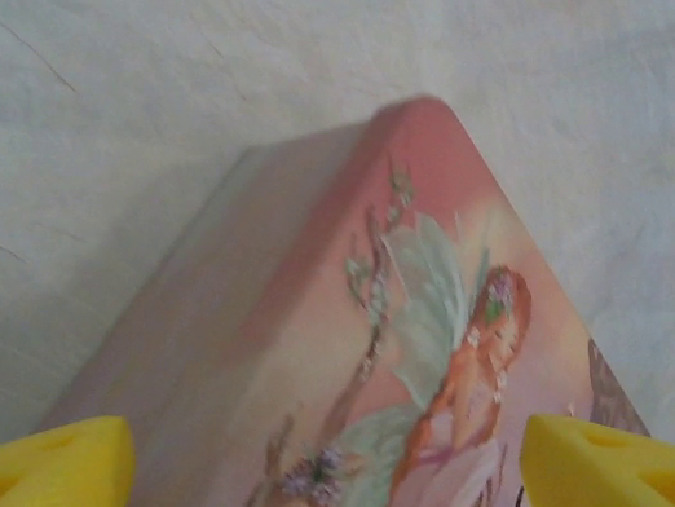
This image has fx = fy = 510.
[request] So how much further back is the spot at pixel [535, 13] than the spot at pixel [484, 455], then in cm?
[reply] 18.4
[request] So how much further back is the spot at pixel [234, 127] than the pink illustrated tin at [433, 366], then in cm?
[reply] 5.4
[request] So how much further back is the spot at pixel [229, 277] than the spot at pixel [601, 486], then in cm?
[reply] 6.9
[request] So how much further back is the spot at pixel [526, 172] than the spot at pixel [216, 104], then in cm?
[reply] 15.2
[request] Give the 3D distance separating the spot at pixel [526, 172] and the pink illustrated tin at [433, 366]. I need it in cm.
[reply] 24.0
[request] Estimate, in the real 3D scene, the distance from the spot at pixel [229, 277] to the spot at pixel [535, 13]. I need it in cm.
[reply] 31.4
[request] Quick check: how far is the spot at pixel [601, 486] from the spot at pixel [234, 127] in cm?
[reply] 16.8
